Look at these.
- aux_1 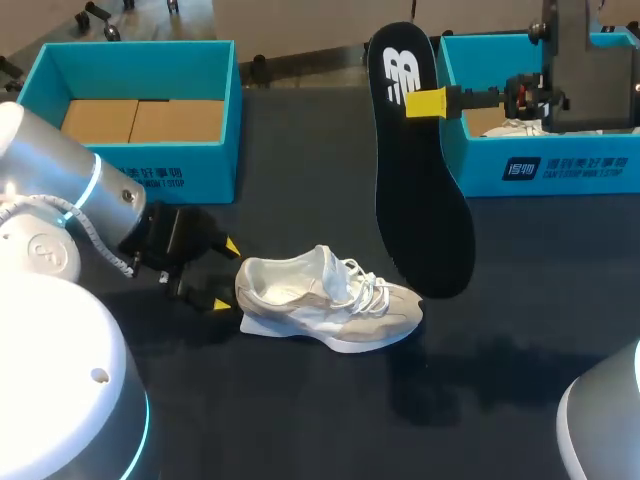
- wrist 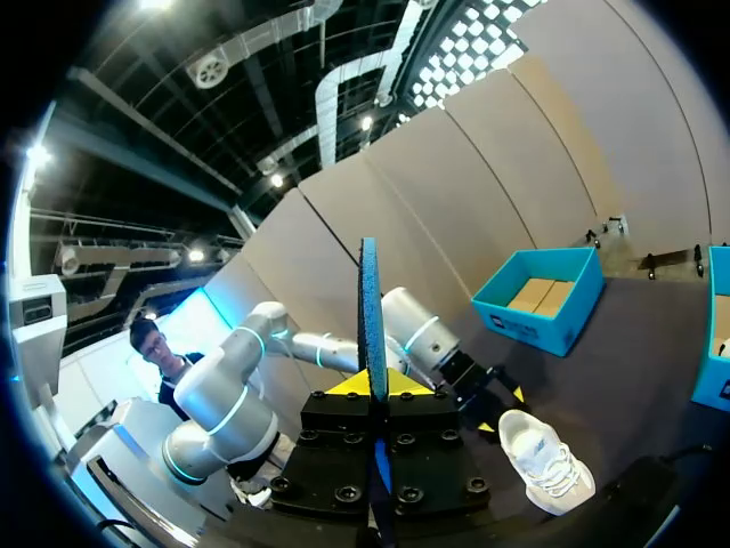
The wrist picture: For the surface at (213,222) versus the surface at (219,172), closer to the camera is the surface at (219,172).
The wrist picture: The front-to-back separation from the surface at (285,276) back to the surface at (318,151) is 3.99 m.
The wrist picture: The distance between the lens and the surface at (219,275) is 1.77 m.
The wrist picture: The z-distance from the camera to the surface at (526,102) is 1.38 m.
